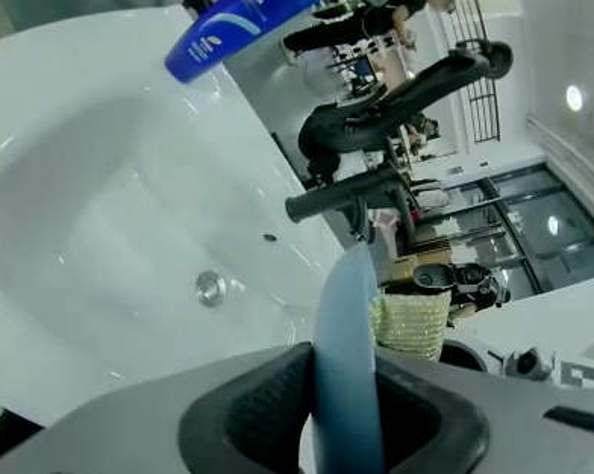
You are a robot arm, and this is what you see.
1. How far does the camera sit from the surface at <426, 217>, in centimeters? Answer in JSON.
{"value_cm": 460.4}
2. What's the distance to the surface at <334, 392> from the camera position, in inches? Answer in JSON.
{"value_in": 3.7}
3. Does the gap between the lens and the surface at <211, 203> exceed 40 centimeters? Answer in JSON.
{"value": false}
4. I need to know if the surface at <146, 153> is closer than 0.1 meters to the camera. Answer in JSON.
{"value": false}
